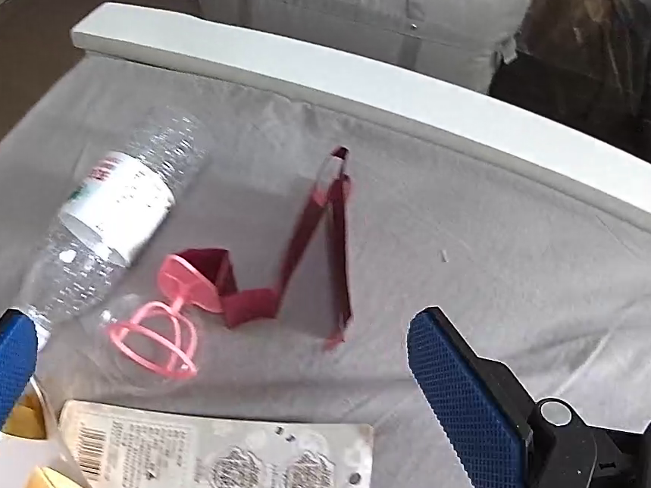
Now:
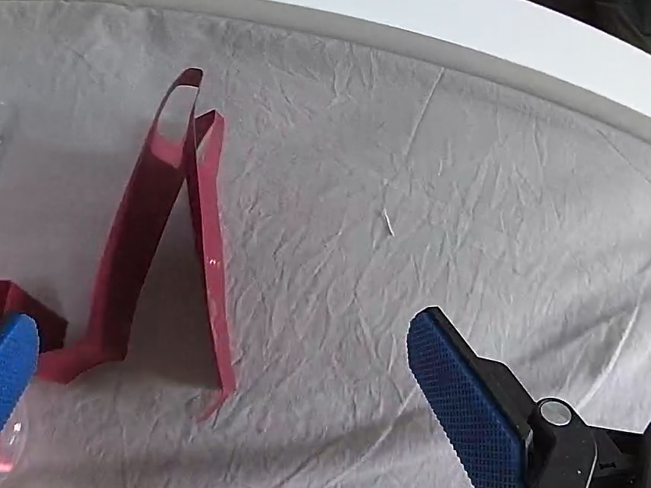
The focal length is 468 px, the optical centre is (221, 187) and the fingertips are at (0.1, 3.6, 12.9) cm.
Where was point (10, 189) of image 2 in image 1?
[203, 206]
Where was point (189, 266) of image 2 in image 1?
[321, 266]
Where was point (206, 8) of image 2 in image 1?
[342, 109]
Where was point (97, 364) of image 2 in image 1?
[254, 319]
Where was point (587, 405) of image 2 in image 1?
[574, 397]
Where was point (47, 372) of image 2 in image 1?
[222, 319]
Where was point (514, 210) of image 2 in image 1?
[526, 259]
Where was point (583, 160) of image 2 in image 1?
[581, 232]
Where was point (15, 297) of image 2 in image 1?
[226, 264]
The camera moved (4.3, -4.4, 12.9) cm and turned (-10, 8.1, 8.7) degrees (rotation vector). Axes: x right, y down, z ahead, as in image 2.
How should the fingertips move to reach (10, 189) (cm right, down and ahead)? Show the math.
In image 1: (203, 206)
Lens distortion: too large to triangulate
Depth ≈ 22.6 cm
Right of the camera ≈ -11.0 cm
Down from the camera ≈ 0.1 cm
From the fingertips = (right, down, depth) - fingertips = (-11.0, 0.1, 22.6) - (0.1, 3.6, 12.9) = (-11.1, -3.5, 9.7) cm
Is that point where the fingertips would close? no
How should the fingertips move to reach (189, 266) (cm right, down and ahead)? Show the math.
In image 1: (321, 266)
Lens distortion: small
With the camera's turn undone = (321, 266) rotated by (10, -8.1, -8.7) degrees = (257, 172)
Shift in y = 172 - 266 = -94 px
Pixels from centre = 172 - 187 = -15 px
Depth = (focal length × move down - pixels from centre × move ahead) / shift = (468 × (-4.4) - (-15) × 12.9) / (-94) = (-2059.2 - (-193.5)) / (-94) = -1865.7 / (-94) = 19.8 cm
Right of the camera = (x - centre x) × depth / focal length = (189 - 221) × 19.8 / 468 = -1.4 cm
Down from the camera = (y - centre y) × depth / focal length = (266 - 187) × 19.8 / 468 = 3.3 cm
From the fingertips = (right, down, depth) - fingertips = (-1.4, 3.3, 19.8) - (0.1, 3.6, 12.9) = (-1.5, -0.3, 6.9) cm
Is that point where the fingertips would close? no
